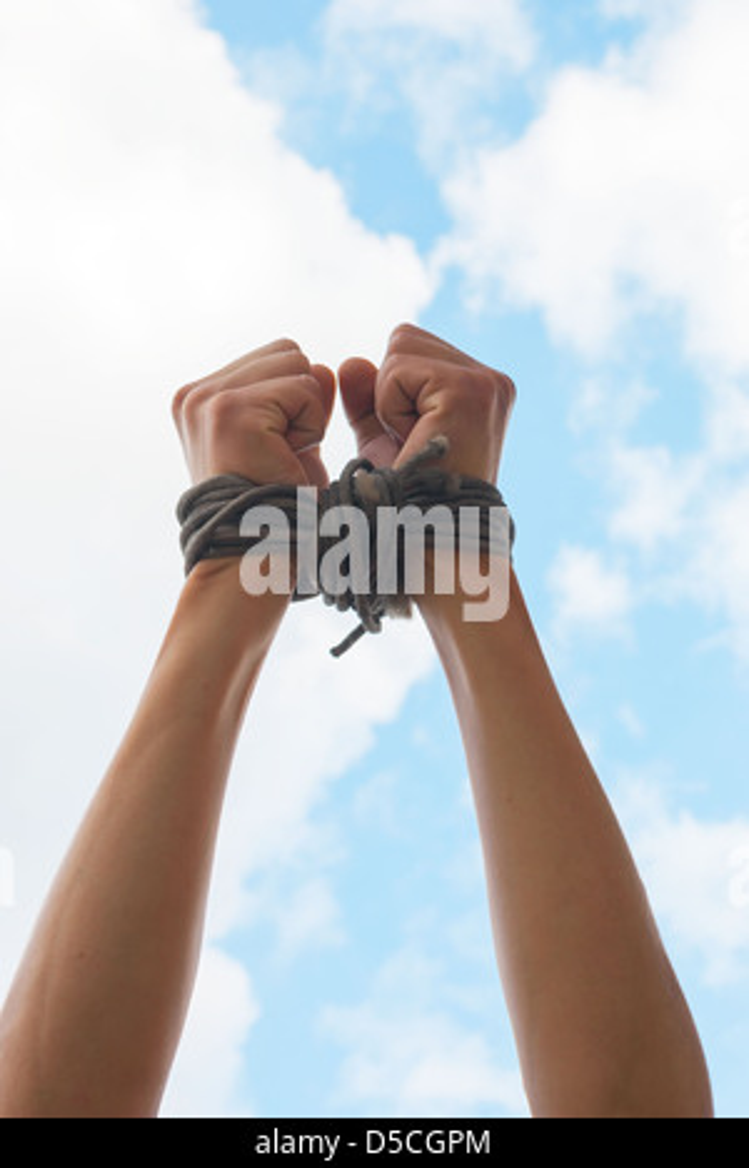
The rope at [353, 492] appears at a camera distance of 954 millimetres.
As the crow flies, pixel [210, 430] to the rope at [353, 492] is 96 millimetres.
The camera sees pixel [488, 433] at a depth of 1006 millimetres.
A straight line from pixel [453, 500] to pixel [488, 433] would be 70 millimetres long.
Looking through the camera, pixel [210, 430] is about 995 millimetres away.
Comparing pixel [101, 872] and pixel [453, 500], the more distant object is pixel [453, 500].
